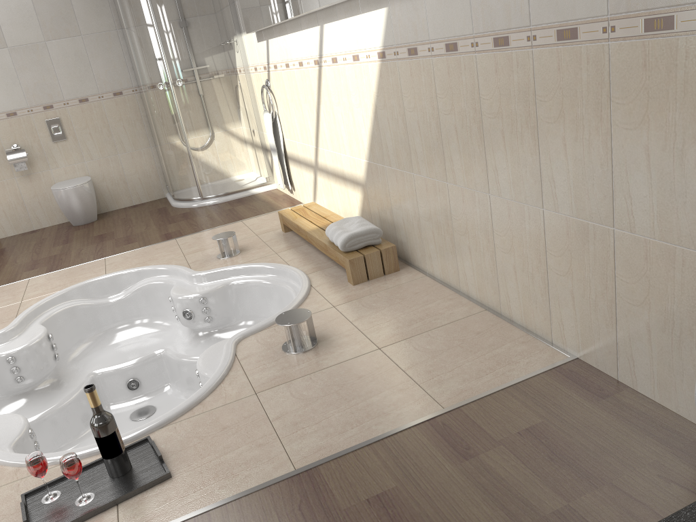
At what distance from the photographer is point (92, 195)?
533 centimetres

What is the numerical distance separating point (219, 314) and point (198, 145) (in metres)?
2.17

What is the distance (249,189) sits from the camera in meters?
5.37

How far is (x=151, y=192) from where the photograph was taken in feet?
19.3

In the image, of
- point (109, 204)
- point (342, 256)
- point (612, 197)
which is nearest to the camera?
point (612, 197)

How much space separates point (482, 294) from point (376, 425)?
868 millimetres

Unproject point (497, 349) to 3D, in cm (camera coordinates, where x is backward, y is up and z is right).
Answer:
(-217, -32, 54)

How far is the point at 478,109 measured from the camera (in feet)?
7.06

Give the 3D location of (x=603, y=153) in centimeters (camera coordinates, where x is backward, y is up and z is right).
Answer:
(-166, 30, 70)

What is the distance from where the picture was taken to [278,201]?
494 centimetres

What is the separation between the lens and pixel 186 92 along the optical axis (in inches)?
196

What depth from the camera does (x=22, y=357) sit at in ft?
10.3

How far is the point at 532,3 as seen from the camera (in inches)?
68.8

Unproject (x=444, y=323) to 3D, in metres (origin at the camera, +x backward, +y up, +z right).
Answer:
(-2.44, -0.25, 0.39)

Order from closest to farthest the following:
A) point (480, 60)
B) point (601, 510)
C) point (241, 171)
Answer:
point (601, 510)
point (480, 60)
point (241, 171)

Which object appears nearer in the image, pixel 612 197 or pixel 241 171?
pixel 612 197

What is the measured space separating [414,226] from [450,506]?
64.0 inches

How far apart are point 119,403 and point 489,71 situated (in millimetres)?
2792

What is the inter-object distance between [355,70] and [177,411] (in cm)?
187

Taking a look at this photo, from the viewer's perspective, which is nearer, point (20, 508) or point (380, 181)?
point (20, 508)

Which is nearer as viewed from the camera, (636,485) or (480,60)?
(636,485)

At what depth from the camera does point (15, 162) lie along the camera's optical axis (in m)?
5.27

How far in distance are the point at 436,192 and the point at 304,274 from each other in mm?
906
